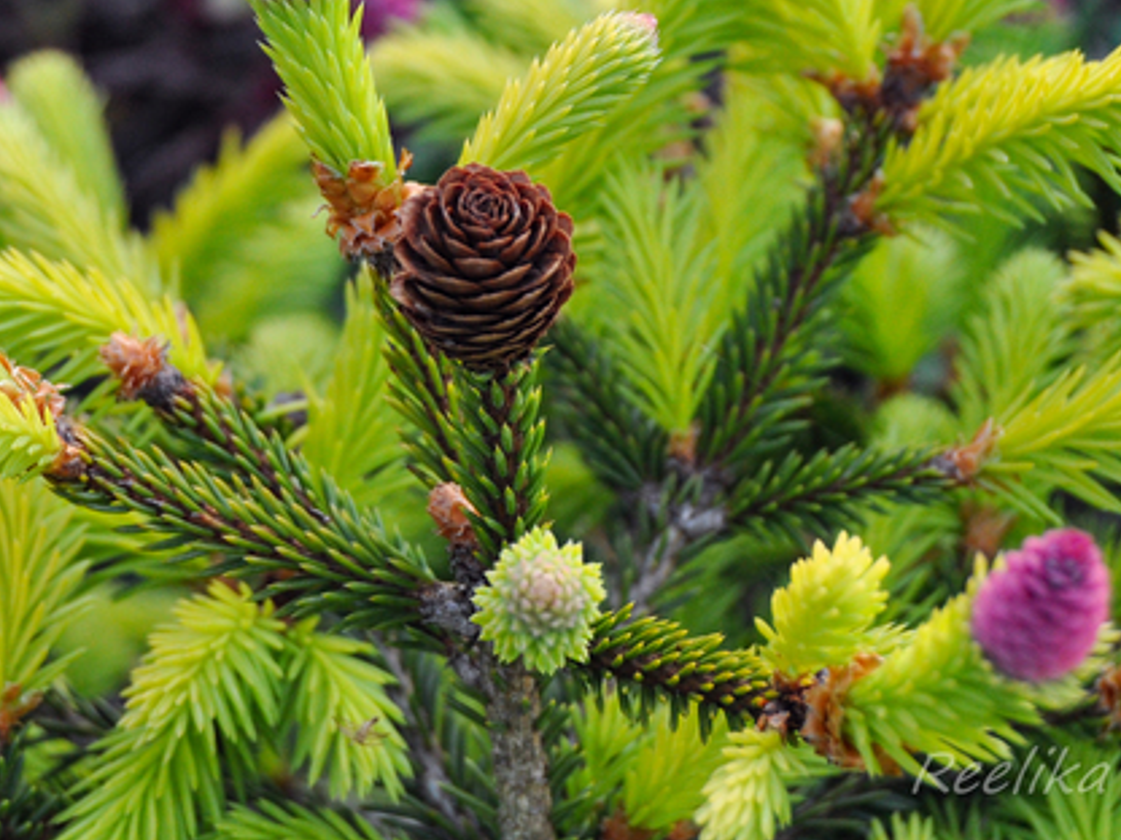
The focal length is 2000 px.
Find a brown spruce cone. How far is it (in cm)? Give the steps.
Position in the image: (483, 265)
Edge pixels: (481, 372), (486, 168)
Span in the image = sqrt((486 - 481)^2 + (372 - 168)^2) = 204 px
Physical span: about 2.0 cm
Depth = focal length * physical span / span in the image = 2000 * 2.0 / 204 = 19.6 cm
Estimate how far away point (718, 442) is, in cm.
24.4
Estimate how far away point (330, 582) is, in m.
0.215
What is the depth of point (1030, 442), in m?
0.228
